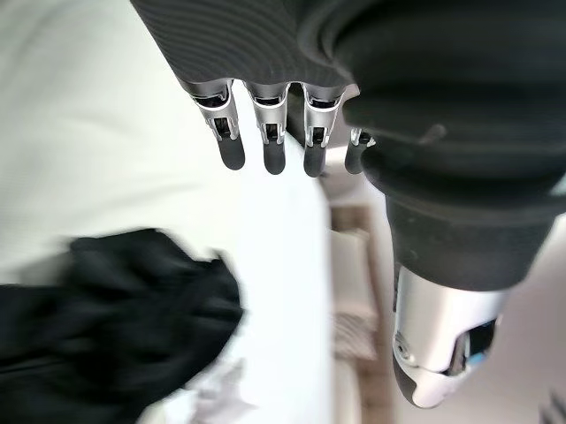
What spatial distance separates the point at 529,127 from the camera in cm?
4.6

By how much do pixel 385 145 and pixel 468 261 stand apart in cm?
3.2

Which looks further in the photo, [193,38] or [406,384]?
[406,384]

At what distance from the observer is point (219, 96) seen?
0.401ft

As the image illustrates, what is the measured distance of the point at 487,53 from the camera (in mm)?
43

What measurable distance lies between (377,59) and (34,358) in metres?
0.191

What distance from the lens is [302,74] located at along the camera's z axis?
3.08 inches

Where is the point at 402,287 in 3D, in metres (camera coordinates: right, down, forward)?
(0.033, 0.017, 0.080)

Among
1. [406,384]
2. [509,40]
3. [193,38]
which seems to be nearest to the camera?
[509,40]

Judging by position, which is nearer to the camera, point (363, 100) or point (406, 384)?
point (363, 100)

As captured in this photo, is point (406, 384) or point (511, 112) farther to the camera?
point (406, 384)

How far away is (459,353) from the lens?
3.17 inches

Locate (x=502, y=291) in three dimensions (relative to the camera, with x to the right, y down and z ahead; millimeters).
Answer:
(51, 15, 67)

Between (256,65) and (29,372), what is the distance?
0.173 metres

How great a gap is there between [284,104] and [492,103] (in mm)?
121

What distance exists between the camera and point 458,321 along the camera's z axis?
0.074 meters

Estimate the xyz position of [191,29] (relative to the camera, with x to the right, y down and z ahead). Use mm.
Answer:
(-24, -50, 69)

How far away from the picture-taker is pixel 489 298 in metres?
0.068

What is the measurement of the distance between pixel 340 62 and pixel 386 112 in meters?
0.016

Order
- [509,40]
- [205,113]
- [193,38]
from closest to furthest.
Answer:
[509,40], [193,38], [205,113]

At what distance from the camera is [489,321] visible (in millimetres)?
74

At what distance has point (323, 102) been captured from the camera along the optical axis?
0.142m

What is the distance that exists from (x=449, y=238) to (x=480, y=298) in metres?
0.020
